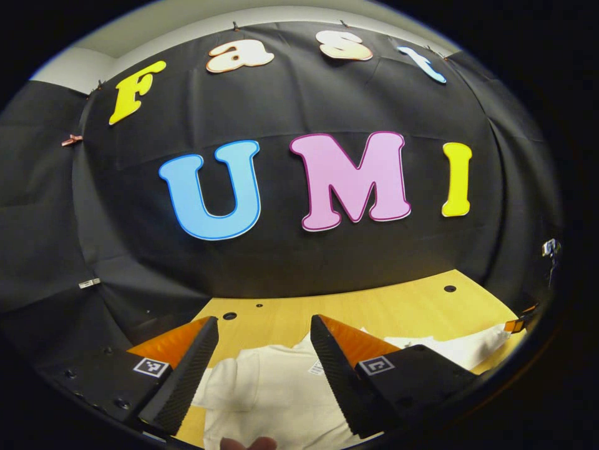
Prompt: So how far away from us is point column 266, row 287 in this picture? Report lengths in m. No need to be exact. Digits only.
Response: 0.70

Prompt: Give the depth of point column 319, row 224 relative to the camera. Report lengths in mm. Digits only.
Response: 590

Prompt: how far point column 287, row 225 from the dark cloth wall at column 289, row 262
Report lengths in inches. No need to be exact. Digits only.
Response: 6

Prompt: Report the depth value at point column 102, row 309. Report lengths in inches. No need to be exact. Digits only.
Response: 18

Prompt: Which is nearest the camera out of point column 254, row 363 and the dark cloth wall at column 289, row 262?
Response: point column 254, row 363

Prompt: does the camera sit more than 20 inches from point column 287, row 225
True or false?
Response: true

